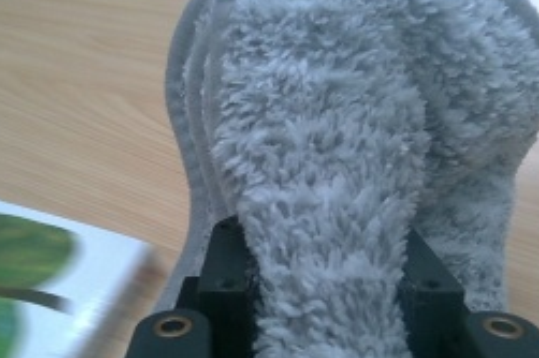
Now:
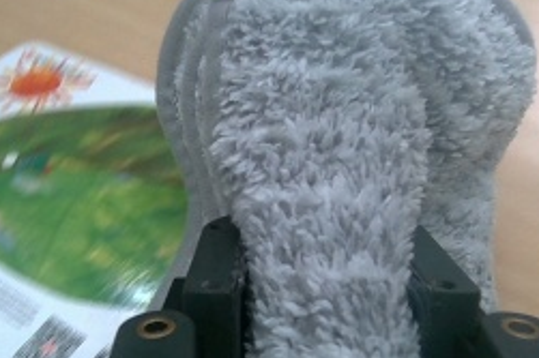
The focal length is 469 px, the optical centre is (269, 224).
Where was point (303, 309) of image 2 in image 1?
moved
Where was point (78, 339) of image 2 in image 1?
out of view
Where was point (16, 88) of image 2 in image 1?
out of view
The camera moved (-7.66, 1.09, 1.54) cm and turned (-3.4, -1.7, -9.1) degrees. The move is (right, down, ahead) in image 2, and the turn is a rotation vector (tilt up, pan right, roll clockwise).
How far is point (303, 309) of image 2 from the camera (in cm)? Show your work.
In image 1: it moved, so can't triangulate
Depth by eye ≈ 7.4 cm
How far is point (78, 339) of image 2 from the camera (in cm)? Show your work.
In image 1: out of view, so can't triangulate
Depth by eye ≈ 13.1 cm
